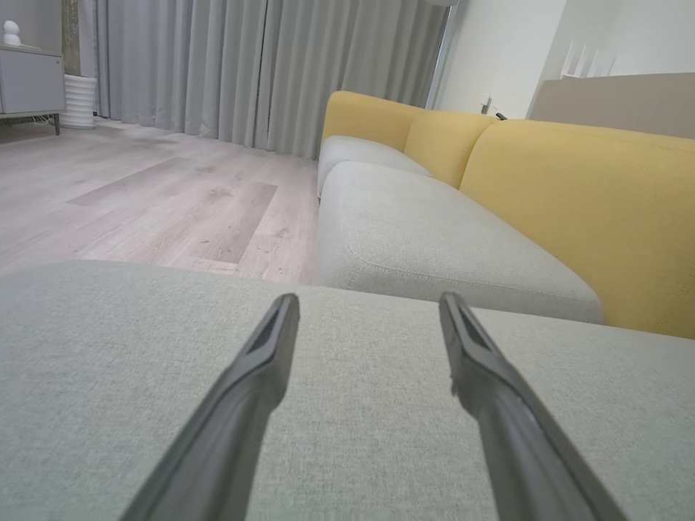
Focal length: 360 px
Pixel (489, 102) has a depth from the camera of 2127 millimetres.
The distance from the camera to pixel (625, 116) is 1134 millimetres.
Pixel (457, 73) sits 2729 millimetres from the camera.
Taking pixel (596, 134) as the reference, pixel (545, 152) is farther away by 137 millimetres.
The camera sees pixel (30, 242) at a depth of 1078 millimetres.
The distance from the camera to pixel (111, 186) is 1674 millimetres.
